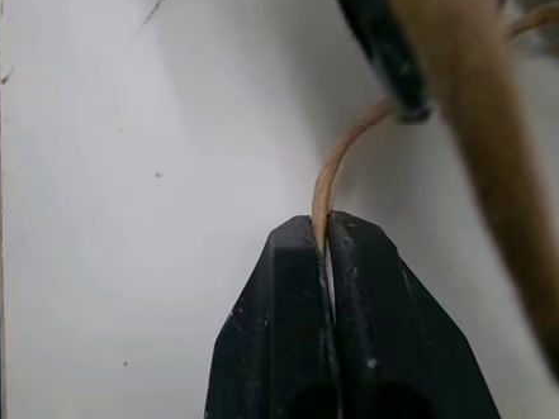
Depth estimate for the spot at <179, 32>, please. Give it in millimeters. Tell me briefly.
From where the picture was taken, the spot at <179, 32> is about 133 mm away.
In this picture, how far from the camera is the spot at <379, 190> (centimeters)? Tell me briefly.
Along the camera's viewing axis, the spot at <379, 190> is 10.8 cm out.
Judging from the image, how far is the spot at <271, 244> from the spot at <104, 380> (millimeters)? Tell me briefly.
The distance of the spot at <271, 244> from the spot at <104, 380> is about 45 mm.
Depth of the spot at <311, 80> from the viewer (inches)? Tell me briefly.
In camera coordinates, the spot at <311, 80> has a depth of 4.8 in.
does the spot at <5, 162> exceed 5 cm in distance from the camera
yes
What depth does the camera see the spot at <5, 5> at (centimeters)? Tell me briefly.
The z-distance from the camera to the spot at <5, 5> is 14.1 cm.
